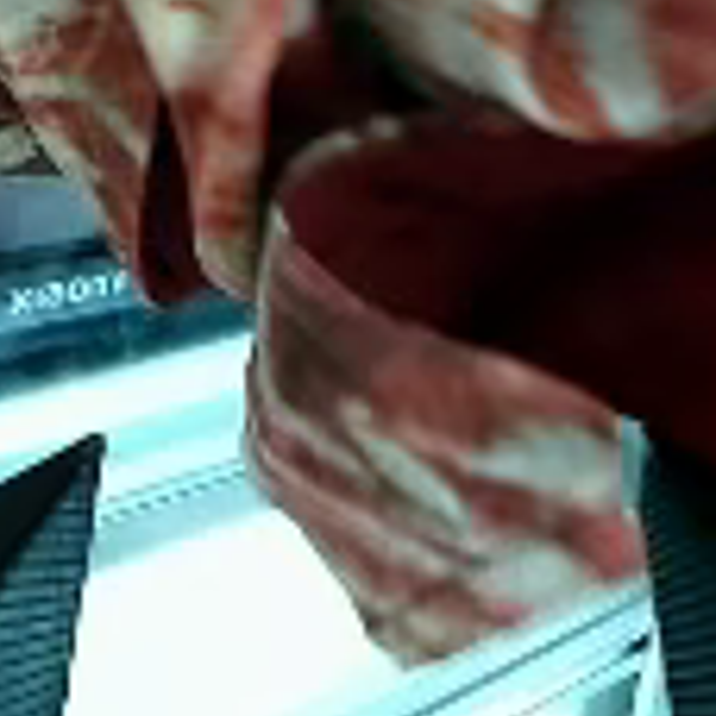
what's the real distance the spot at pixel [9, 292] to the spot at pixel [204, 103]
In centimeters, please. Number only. 10.9
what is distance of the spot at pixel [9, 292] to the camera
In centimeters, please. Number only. 28.0
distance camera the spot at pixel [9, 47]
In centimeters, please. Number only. 19.5
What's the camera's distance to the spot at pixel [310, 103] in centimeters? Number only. 18.7
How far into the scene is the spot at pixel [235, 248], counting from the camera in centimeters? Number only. 19.8
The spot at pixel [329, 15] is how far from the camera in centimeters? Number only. 18.0
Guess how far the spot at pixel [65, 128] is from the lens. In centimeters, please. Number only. 20.4
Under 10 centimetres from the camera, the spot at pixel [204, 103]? no
